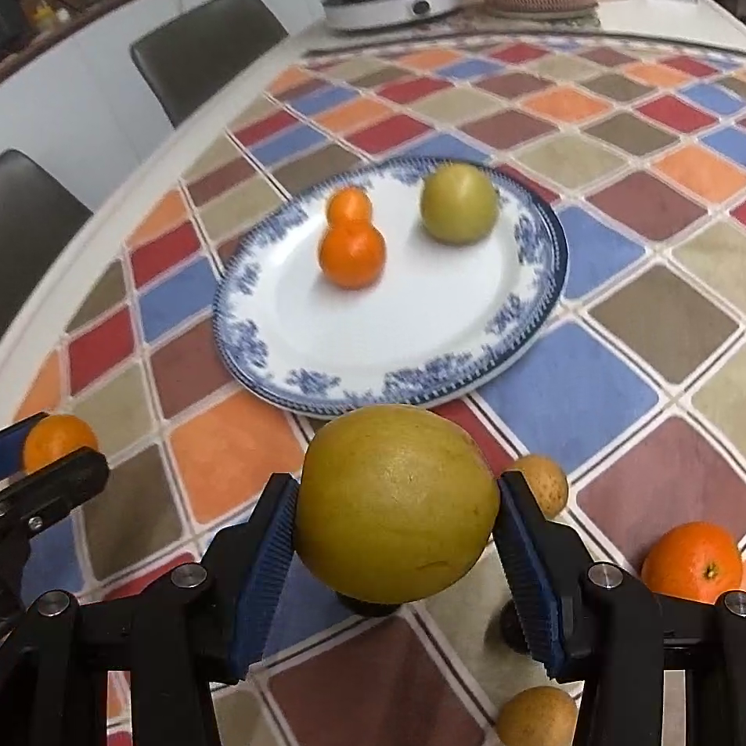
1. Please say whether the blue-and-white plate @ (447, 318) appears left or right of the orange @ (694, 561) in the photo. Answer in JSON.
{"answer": "left"}
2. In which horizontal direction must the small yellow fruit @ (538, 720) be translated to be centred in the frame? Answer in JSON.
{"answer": "left"}
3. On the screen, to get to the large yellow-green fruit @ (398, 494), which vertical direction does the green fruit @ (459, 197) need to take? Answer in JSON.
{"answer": "down"}
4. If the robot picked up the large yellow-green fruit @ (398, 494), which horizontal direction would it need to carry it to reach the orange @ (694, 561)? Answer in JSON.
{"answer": "right"}
